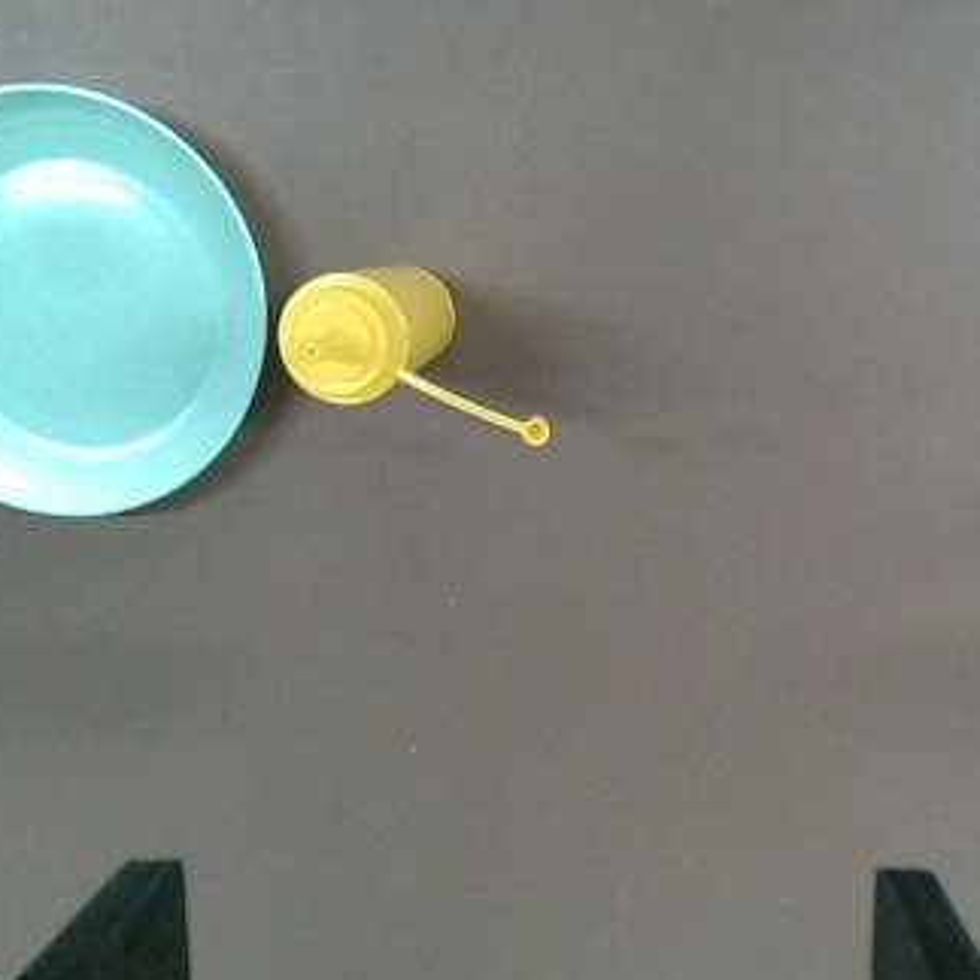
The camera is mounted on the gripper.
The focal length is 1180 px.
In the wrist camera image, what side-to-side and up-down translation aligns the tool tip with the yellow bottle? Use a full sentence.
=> The alignment correction needed for the yellow bottle in the gripper's frame is 76 mm left and 77 mm up.
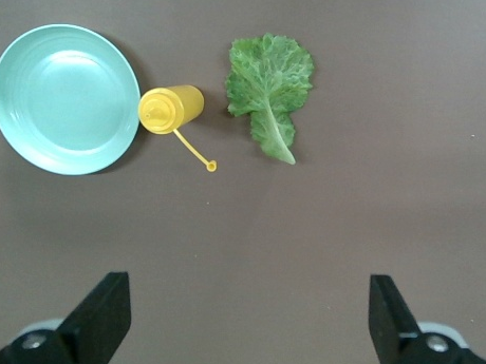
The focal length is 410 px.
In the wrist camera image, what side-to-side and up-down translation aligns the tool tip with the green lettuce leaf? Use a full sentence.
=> The alignment correction needed for the green lettuce leaf in the gripper's frame is 0 mm right and 81 mm up.
